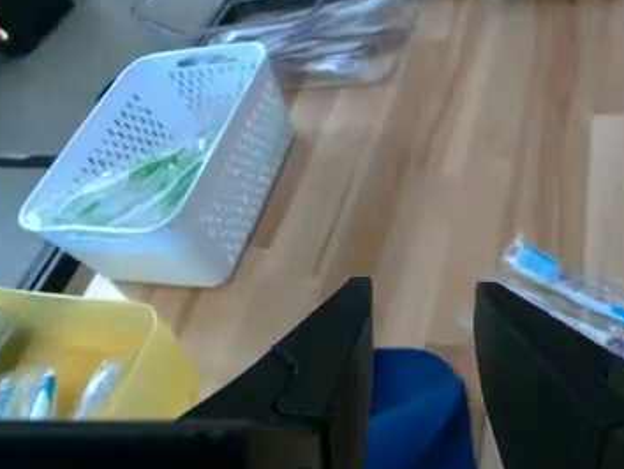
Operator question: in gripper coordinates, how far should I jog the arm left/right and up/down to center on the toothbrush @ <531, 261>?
right by 84 mm, down by 87 mm
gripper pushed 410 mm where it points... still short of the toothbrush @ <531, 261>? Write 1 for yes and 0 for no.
0
